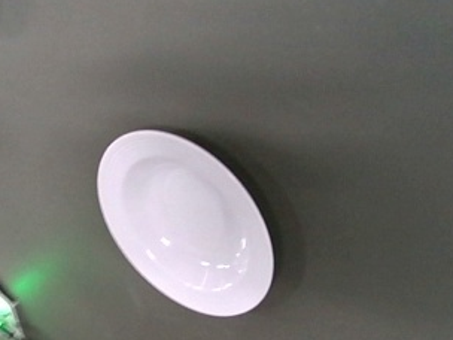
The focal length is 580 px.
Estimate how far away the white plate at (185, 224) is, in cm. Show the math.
Real span ≈ 21.2 cm
Opposite edges: (109, 146), (261, 298)
Apparent span = sqrt((261 - 109)^2 + (298 - 146)^2) = 215 px
Depth = focal length * real span / apparent span = 580 * 21.2 / 215 = 57.2 cm
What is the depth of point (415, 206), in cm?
44.1
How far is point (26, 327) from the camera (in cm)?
108.2
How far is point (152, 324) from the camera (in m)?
0.786
